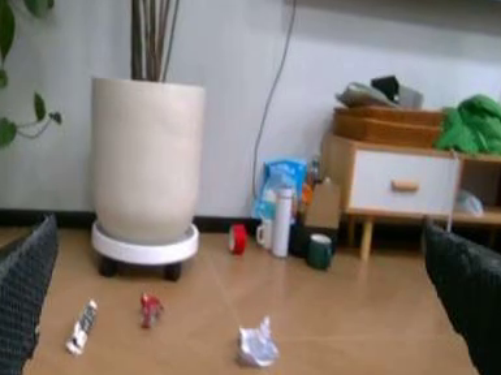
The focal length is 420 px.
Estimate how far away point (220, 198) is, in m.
1.977
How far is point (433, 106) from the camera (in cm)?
206.3
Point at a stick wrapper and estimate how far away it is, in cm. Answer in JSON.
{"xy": [82, 326], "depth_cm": 111.7}
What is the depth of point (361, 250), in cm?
186.1
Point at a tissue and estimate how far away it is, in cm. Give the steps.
Position in the image: (258, 345)
Endpoints: (238, 349), (273, 340)
Size in pixels = sqrt((273 - 238)^2 + (349 - 340)^2) = 36 px
Real size ≈ 9.7 cm
Depth = focal length * real size / size in pixels = 420 * 9.7 / 36 = 113.2 cm
